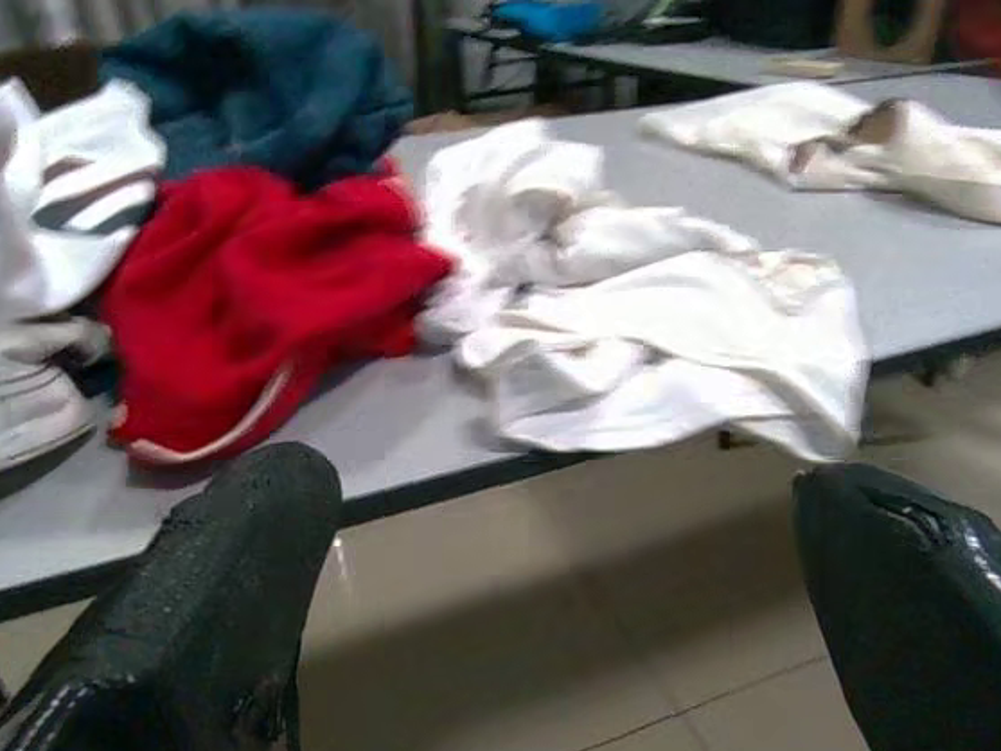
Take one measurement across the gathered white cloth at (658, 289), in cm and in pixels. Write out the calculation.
True span ≈ 24.5 cm
Opposite edges: (446, 282), (854, 296)
Span in pixels = √((854 - 446)² + (296 - 282)²) = 408 px
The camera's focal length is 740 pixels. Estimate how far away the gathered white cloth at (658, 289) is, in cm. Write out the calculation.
Depth = focal length × true span / span in pixels = 740 × 24.5 / 408 = 44.4 cm
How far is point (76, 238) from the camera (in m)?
0.381
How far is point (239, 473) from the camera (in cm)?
8.4
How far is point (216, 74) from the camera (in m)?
0.499
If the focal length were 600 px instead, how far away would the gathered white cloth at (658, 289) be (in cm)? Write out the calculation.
Depth = focal length × true span / span in pixels = 600 × 24.5 / 408 = 36.0 cm
